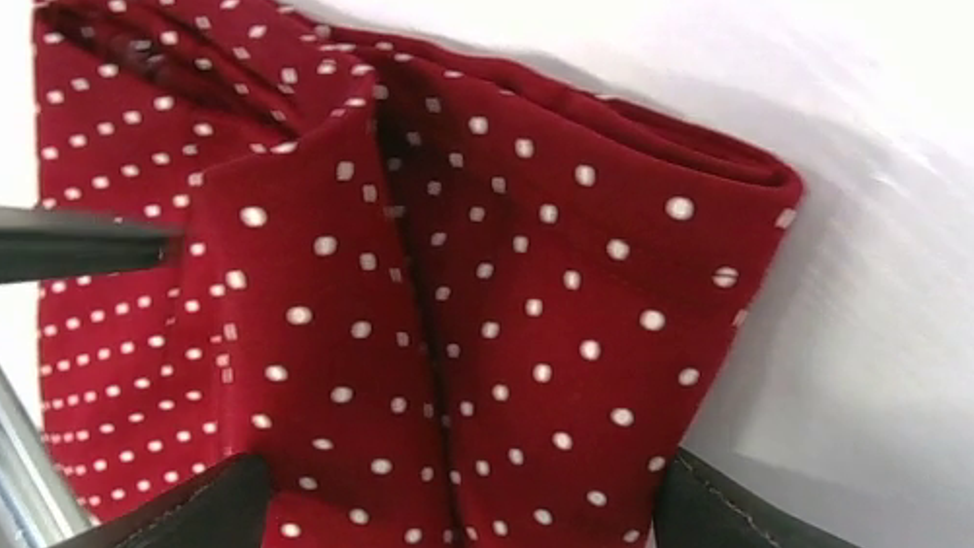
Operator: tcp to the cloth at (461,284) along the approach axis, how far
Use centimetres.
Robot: 2.5
